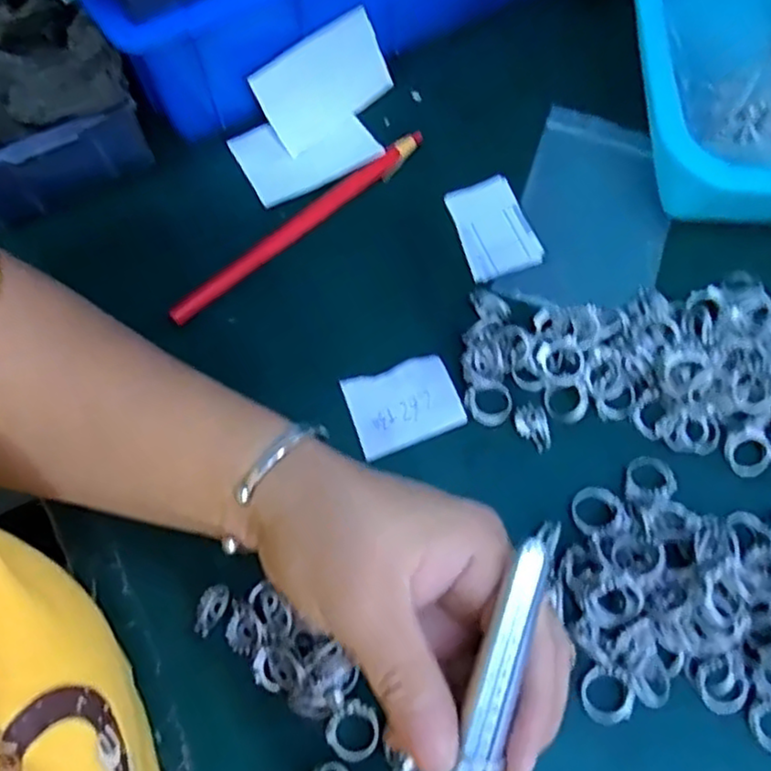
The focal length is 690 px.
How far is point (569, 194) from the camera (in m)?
0.368
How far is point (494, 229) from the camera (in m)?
0.363
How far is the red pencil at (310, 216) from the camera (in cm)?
36.5
